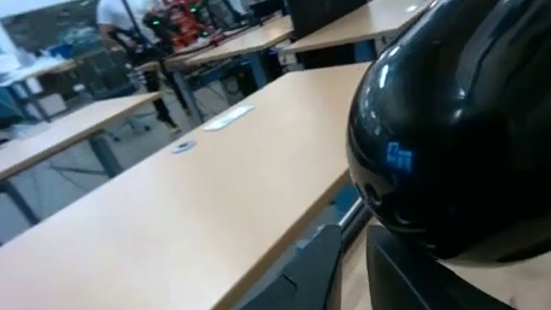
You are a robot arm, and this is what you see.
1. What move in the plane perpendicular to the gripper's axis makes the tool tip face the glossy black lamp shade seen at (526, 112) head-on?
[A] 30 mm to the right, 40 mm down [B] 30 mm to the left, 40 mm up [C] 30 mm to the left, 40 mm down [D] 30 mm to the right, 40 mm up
[D] 30 mm to the right, 40 mm up
